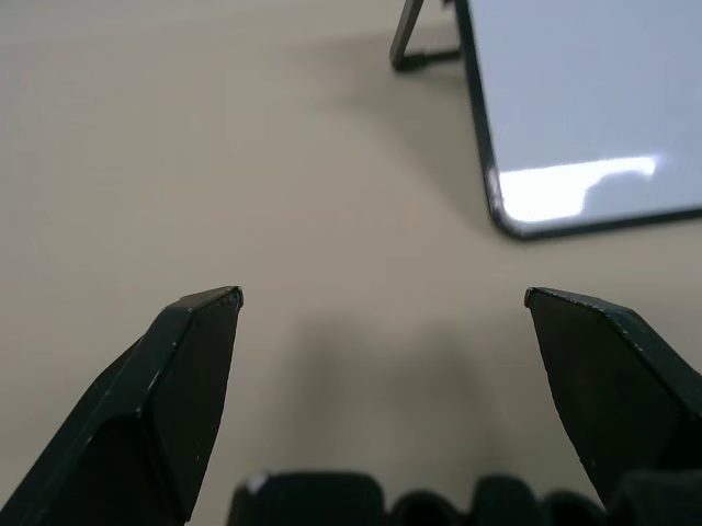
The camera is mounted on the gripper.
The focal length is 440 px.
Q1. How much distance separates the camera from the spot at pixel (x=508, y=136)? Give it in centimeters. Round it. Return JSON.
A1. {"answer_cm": 16}

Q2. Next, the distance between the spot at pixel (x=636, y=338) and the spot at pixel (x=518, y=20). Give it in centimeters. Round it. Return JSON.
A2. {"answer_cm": 14}

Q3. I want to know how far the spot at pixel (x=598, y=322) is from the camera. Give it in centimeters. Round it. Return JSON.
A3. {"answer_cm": 8}

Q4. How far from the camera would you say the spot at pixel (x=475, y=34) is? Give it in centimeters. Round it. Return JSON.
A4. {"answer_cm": 16}

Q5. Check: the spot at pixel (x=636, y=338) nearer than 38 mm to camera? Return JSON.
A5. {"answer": false}

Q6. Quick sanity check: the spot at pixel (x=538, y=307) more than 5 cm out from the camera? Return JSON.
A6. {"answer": true}

